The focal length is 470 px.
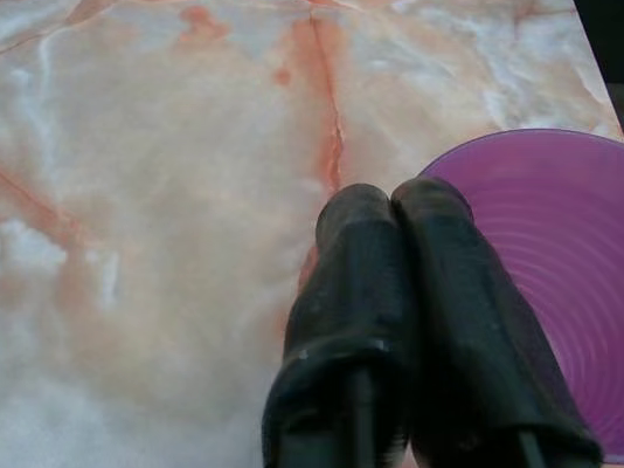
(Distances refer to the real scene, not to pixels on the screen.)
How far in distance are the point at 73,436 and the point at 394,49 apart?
24.6cm

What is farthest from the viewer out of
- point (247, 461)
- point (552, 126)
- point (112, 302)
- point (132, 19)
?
point (132, 19)

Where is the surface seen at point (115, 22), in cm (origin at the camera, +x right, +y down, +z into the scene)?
(-11.8, -12.6, 28.6)

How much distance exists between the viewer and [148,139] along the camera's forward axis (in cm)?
22.6

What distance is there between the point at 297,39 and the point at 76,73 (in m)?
0.12

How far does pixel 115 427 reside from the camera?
5.77 inches

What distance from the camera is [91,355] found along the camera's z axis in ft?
0.53

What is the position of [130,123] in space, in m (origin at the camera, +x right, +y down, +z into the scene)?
(-0.089, -0.054, 0.232)

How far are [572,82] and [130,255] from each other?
249mm

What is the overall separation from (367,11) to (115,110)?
0.17 m

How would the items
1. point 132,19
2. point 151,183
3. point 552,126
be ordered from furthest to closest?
point 132,19
point 552,126
point 151,183

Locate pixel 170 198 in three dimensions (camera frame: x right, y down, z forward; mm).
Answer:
(-61, -16, 204)

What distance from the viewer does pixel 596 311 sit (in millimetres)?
139

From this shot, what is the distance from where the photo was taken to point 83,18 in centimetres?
28.8

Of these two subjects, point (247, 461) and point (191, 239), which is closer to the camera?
point (247, 461)

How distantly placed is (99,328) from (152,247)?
1.46 inches

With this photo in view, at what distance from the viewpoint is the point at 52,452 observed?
0.466ft

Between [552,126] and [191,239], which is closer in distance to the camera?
[191,239]

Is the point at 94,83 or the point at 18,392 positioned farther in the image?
the point at 94,83

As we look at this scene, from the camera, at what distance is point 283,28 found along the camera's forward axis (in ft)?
0.94

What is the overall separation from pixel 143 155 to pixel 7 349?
99 millimetres

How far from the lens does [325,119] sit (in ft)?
0.78

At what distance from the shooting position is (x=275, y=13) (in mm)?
296
